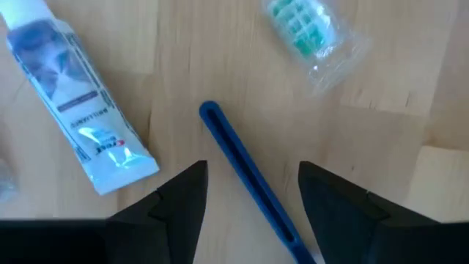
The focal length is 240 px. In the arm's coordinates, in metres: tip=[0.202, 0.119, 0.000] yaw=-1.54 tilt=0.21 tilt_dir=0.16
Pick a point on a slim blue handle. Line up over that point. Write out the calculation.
Slim blue handle: pixel (238, 158)
Where the gripper would land: (255, 164)
Error right in the picture ≈ -0.008 m
Error up in the picture ≈ 0.003 m
Picture right, in the arm's axes = (cos(yaw), sin(yaw)) = (cos(-1.54), sin(-1.54)) = (0.031, -1.000)
Picture up, in the arm's axes = (-sin(yaw), cos(yaw)) = (1.000, 0.031)
Move = error right · picture right + error up · picture up = -0.008 · (0.031, -1.000) + 0.003 · (1.000, 0.031) = (0.003, 0.008) m
Goal = tip + move = (0.202, 0.119) + (0.003, 0.008) = (0.205, 0.127) m
Distance to move = √(0.003² + 0.008²) = 0.009 m
Lined up before moving (within 0.02 m)? 0.009 < 0.02, so yes
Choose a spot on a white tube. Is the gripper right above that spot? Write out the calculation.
White tube: pixel (73, 95)
Where the gripper would land: (255, 164)
Error right in the picture ≈ -0.081 m
Error up in the picture ≈ 0.035 m
Picture right, in the arm's axes = (cos(yaw), sin(yaw)) = (cos(-1.54), sin(-1.54)) = (0.031, -1.000)
Picture up, in the arm's axes = (-sin(yaw), cos(yaw)) = (1.000, 0.031)
Move = error right · picture right + error up · picture up = -0.081 · (0.031, -1.000) + 0.035 · (1.000, 0.031) = (0.032, 0.082) m
Goal = tip + move = (0.202, 0.119) + (0.032, 0.082) = (0.234, 0.201) m
Distance to move = √(0.032² + 0.082²) = 0.088 m
Lined up (within 0.02 m)? 0.088 ≥ 0.02, so no
